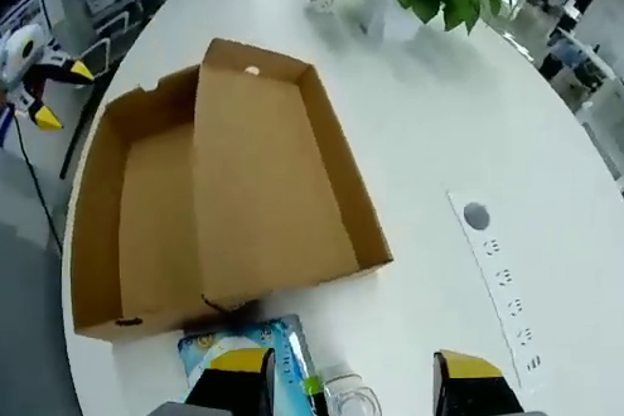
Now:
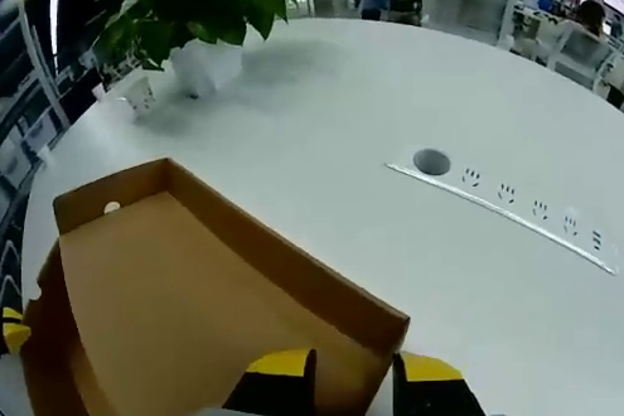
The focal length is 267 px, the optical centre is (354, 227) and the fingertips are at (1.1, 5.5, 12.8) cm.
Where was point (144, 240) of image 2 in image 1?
[264, 112]
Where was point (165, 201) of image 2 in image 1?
[293, 93]
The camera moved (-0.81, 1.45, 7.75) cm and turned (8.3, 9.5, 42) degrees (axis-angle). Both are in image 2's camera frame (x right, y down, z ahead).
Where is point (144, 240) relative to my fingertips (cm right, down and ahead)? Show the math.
In image 1: (264, 112)
Lens distortion: too large to triangulate
Depth by eye: about 19.1 cm
Right of the camera: about -19.5 cm
Down from the camera: about 1.1 cm
Offset = (right, down, depth) - fingertips = (-19.5, 1.1, 19.1) - (1.1, 5.5, 12.8) = (-20.6, -4.4, 6.3) cm
Would closing now pinch that exact spot? no
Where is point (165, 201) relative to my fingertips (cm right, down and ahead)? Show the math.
In image 1: (293, 93)
Lens distortion: too large to triangulate
Depth by eye: about 24.1 cm
Right of the camera: about -20.9 cm
Down from the camera: about -3.0 cm
Offset = (right, down, depth) - fingertips = (-20.9, -3.0, 24.1) - (1.1, 5.5, 12.8) = (-22.0, -8.5, 11.3) cm
Would closing now pinch that exact spot? no
